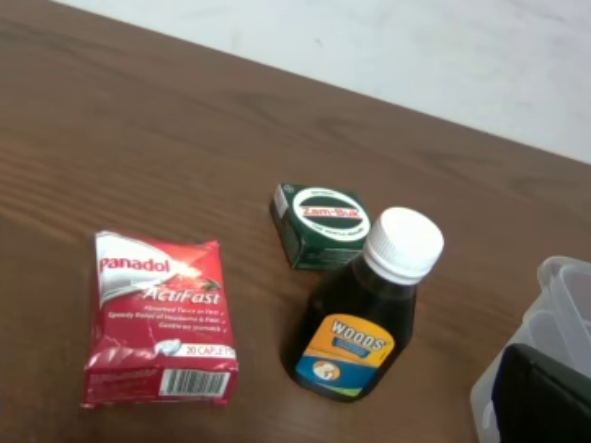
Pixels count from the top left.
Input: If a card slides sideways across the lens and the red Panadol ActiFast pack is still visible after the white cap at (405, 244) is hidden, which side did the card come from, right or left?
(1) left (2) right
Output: (2)
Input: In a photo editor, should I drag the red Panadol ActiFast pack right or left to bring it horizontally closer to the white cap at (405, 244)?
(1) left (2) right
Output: (2)
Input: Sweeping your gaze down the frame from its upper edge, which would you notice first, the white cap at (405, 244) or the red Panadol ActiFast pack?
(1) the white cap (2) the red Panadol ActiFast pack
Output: (1)
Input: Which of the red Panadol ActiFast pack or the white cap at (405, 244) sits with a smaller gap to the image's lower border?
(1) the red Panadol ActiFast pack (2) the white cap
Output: (1)
